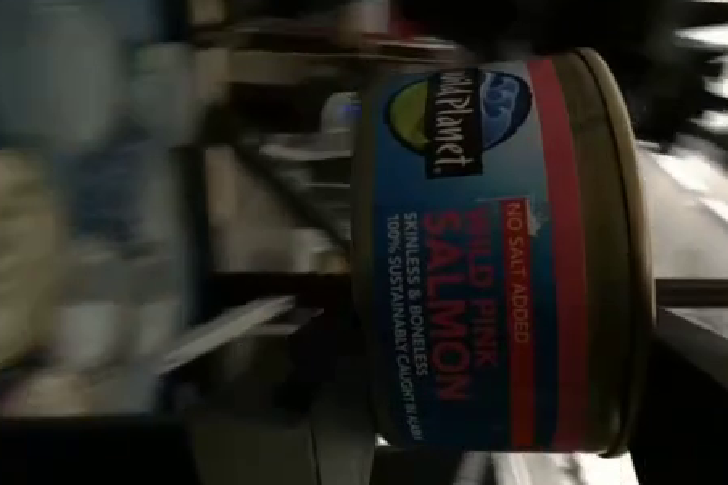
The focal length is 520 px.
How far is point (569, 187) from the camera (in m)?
0.077
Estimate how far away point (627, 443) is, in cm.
8.6
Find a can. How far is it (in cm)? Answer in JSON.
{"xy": [501, 263], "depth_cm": 7.6}
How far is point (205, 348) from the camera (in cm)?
54.8
